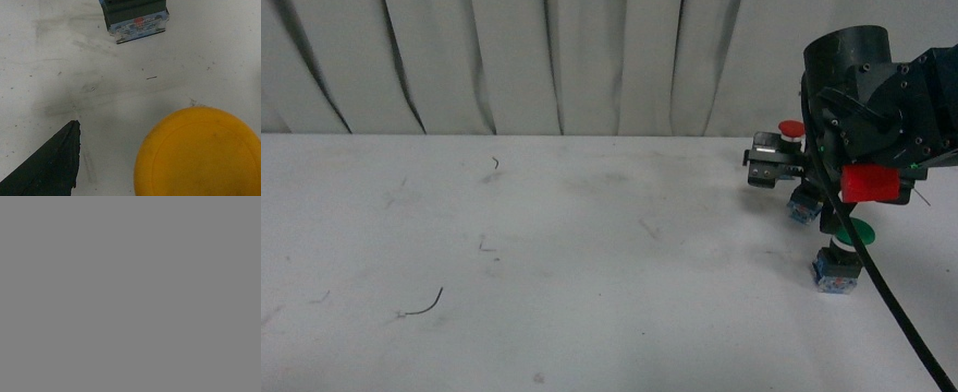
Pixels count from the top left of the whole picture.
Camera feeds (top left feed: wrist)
camera range to the yellow button at (204, 163) (metres):
0.074
the yellow button at (204, 163) horizontal offset from tool tip (metres; count left as positive):
-0.005
